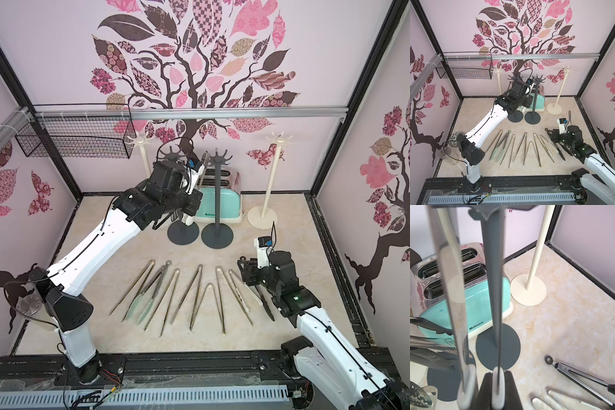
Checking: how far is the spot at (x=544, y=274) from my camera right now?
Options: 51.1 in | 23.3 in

23.3 in

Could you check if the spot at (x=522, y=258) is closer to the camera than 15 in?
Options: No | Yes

No

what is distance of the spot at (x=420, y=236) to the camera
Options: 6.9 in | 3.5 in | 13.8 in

13.8 in

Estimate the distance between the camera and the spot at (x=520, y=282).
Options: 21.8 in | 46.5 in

21.8 in

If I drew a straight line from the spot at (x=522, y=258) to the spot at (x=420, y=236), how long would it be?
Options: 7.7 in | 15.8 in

15.8 in

